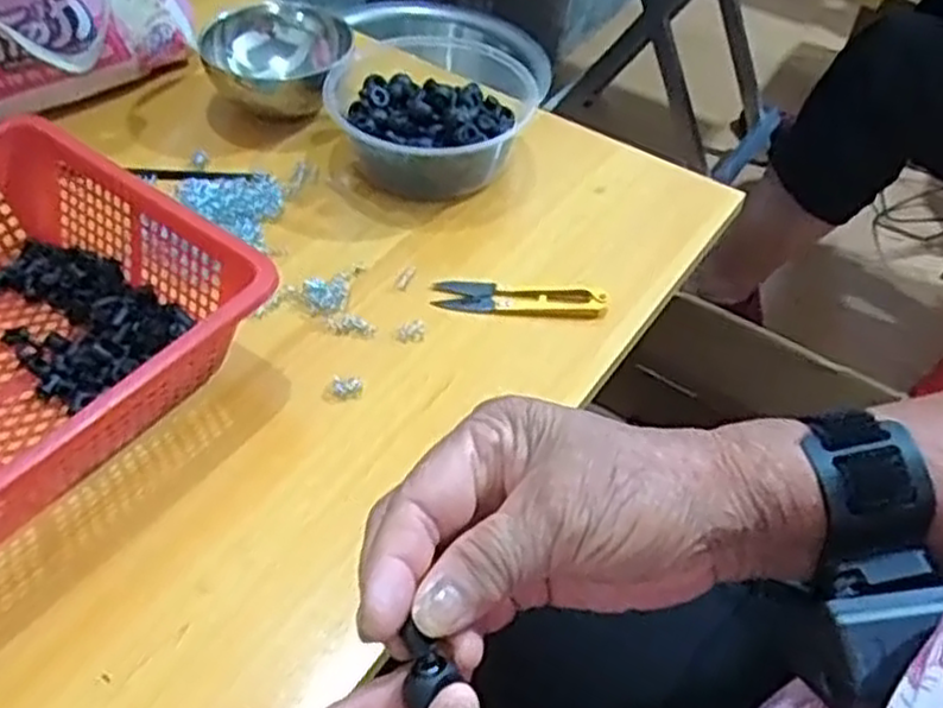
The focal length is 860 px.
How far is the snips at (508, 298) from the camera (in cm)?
53.6
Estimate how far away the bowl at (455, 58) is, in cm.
60.6
